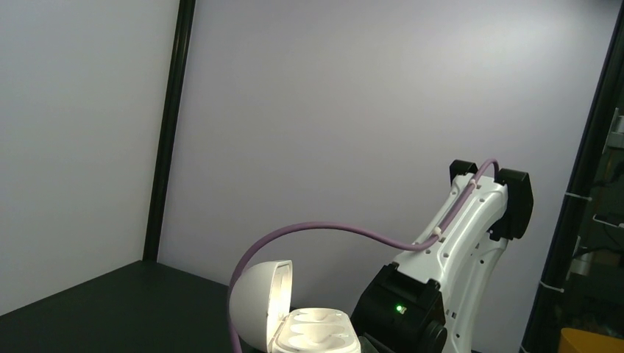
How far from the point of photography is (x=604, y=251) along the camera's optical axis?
0.665 meters

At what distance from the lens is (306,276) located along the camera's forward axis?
0.836 m

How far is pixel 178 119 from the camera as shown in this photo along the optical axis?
902mm

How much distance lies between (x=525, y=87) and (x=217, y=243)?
845 millimetres

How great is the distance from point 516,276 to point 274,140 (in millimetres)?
661

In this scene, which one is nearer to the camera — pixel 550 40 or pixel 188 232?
pixel 550 40

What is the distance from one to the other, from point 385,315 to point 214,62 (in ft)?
2.587

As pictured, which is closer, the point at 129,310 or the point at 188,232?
the point at 129,310

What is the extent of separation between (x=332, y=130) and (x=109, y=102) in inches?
20.35

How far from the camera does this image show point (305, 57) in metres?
0.800

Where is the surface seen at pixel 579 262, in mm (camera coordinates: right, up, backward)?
(564, -177, -674)

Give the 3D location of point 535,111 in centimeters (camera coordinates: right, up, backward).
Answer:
(48.3, 14.8, -69.3)

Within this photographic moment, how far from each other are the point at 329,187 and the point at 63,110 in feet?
1.908

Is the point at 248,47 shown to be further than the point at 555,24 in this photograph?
Yes

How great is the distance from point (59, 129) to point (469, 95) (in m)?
0.860

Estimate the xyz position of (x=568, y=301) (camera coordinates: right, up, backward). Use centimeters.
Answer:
(55.1, -26.5, -68.7)

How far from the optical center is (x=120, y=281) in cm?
77.4

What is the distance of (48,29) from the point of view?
1.850 feet

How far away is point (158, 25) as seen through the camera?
80.7cm

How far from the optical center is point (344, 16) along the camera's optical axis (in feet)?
2.533

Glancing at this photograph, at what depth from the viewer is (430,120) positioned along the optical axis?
2.440 ft

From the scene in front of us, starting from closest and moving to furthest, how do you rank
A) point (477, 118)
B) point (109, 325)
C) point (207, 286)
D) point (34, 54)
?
point (34, 54), point (109, 325), point (477, 118), point (207, 286)

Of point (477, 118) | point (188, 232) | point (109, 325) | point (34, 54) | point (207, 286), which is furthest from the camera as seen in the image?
point (188, 232)
